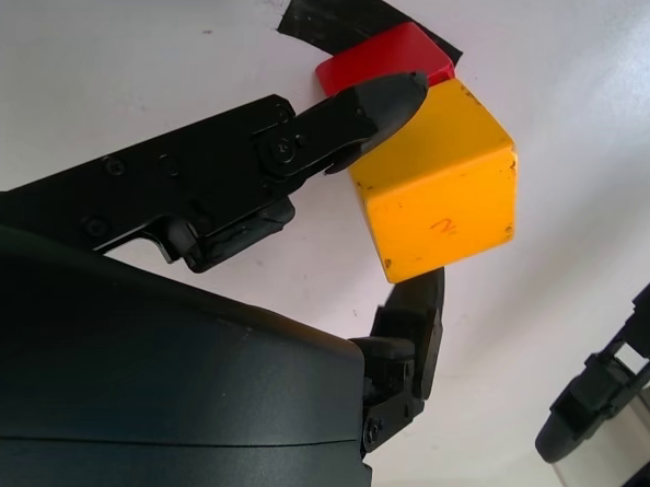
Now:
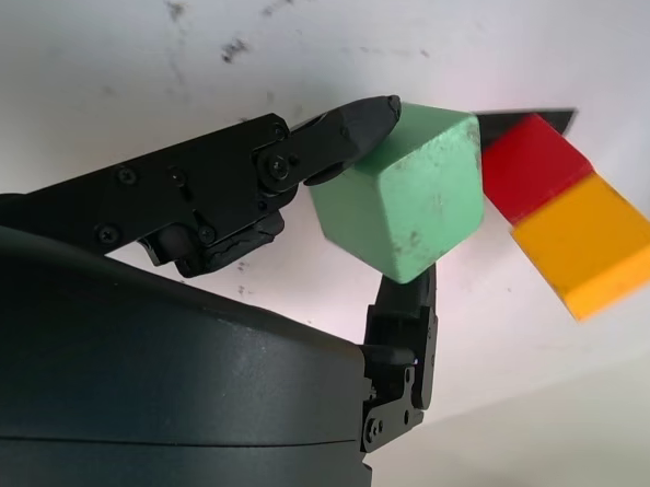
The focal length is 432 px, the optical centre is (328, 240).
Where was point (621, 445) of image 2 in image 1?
out of view
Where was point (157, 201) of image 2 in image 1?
on the gripper
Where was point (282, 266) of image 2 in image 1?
[35, 94]
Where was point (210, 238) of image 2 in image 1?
on the gripper
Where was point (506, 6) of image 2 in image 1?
out of view
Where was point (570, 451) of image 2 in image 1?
out of view
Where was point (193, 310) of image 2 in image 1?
on the gripper
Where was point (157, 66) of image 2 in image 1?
out of view
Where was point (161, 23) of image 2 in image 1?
out of view
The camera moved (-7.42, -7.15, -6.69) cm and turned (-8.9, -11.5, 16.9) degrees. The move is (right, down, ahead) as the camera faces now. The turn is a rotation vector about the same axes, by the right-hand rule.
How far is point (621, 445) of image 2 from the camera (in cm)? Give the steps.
Match in image 1: out of view, so can't triangulate
Depth ≈ 79.6 cm
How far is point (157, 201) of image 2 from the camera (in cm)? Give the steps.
Match in image 1: it moves with the camera, so can't triangulate
Depth ≈ 8.0 cm
